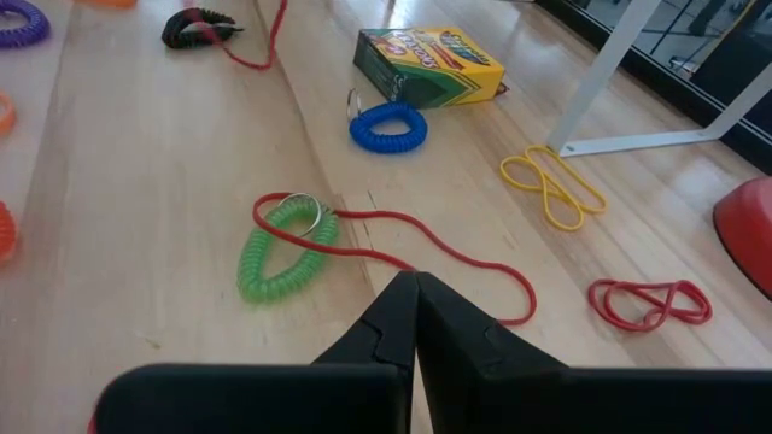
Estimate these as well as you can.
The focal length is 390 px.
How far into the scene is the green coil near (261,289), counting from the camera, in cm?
16.8 centimetres
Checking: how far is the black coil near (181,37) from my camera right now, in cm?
27.7 centimetres
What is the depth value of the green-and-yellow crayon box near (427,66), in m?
0.281 metres
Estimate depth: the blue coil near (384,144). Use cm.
24.6 centimetres
